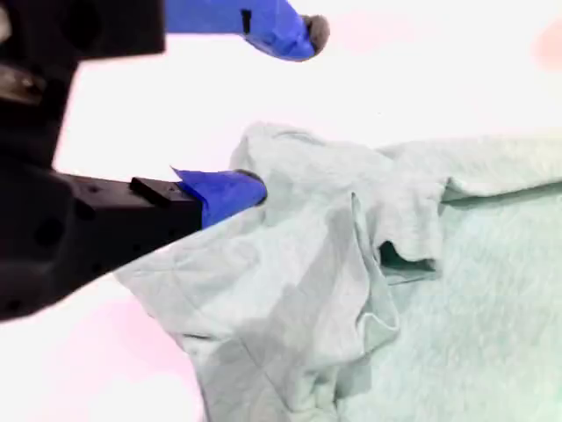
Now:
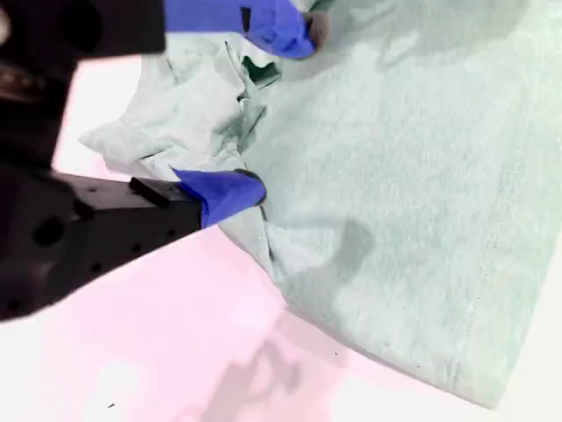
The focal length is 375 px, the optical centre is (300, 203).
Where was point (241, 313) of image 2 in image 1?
out of view
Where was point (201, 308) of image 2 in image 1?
out of view
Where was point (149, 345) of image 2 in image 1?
out of view
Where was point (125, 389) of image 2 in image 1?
out of view
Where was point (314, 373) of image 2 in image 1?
out of view
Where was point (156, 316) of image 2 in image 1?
out of view
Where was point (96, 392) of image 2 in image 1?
out of view
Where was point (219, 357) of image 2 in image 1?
out of view
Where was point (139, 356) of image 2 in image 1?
out of view
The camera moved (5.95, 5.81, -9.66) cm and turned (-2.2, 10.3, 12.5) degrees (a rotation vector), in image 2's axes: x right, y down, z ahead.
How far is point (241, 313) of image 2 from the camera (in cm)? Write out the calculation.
Match in image 1: out of view, so can't triangulate
Depth ≈ 19.8 cm
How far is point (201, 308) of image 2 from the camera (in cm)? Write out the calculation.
Match in image 1: out of view, so can't triangulate
Depth ≈ 21.3 cm
